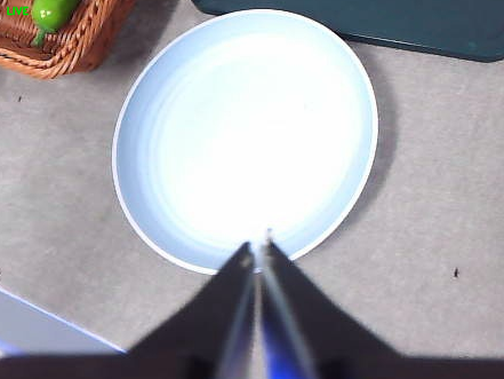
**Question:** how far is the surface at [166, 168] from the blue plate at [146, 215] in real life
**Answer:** 0.04 m.

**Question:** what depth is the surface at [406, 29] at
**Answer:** 0.37 m.

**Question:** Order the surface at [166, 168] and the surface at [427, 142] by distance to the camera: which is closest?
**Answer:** The surface at [427, 142].

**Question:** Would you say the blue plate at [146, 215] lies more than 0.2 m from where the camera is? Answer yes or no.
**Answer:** Yes.

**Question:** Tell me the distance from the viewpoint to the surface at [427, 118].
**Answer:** 0.35 m.

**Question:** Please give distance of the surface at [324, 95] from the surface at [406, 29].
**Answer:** 0.07 m.

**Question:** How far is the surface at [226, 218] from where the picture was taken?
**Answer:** 0.38 m.

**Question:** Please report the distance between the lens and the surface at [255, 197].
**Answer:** 0.38 m.

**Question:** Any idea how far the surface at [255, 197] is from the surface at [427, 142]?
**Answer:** 0.13 m.

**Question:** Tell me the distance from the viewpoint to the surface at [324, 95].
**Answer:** 0.38 m.

